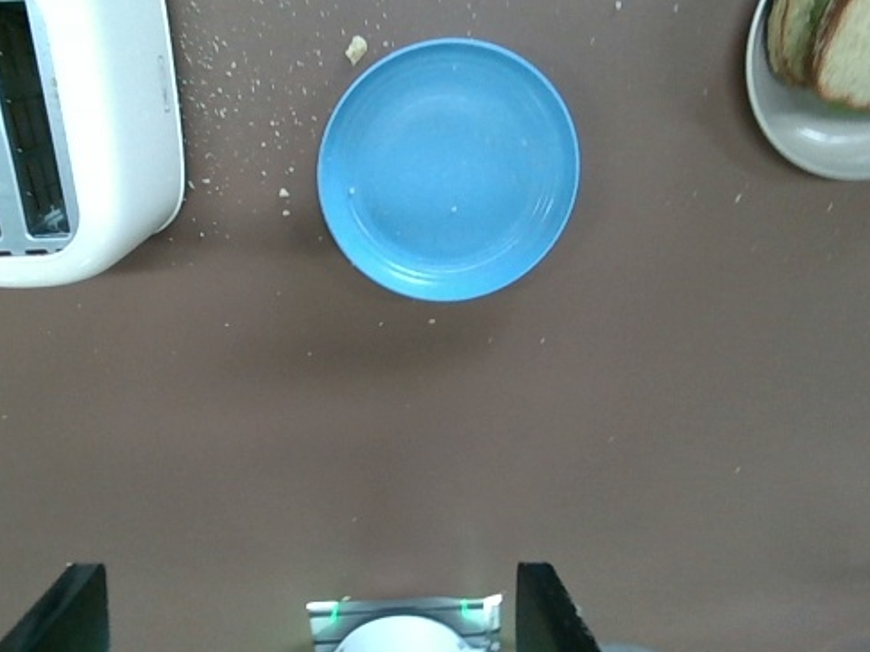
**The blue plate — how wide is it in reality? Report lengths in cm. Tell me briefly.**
The blue plate: about 20 centimeters.

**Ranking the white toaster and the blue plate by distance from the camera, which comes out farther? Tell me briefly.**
The blue plate is further.

